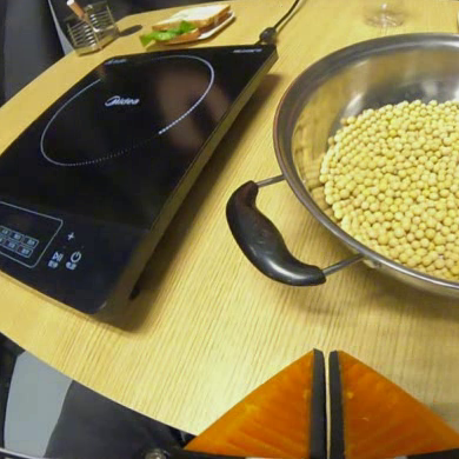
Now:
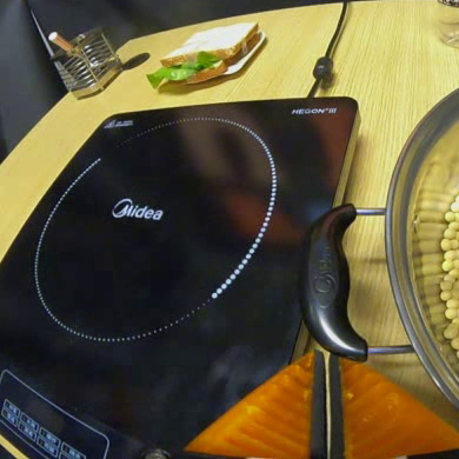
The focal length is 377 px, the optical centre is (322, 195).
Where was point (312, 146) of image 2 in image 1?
[238, 76]
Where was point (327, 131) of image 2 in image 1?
[247, 65]
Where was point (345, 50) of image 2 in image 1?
[291, 26]
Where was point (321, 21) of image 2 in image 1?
[281, 7]
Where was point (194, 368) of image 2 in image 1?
[136, 169]
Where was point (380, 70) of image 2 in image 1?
[311, 40]
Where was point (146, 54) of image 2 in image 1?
[139, 25]
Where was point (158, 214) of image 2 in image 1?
[135, 102]
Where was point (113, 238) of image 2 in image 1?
[103, 115]
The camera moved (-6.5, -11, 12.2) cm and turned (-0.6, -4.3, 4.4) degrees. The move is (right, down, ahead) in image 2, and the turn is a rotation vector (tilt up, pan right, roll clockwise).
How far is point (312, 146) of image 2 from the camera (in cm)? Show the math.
Same point in image 1: (238, 76)
Lens distortion: too large to triangulate
Estimated depth ≈ 24.2 cm
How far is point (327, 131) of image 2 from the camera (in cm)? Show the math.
Same point in image 1: (247, 65)
Lens distortion: too large to triangulate
Estimated depth ≈ 24.9 cm
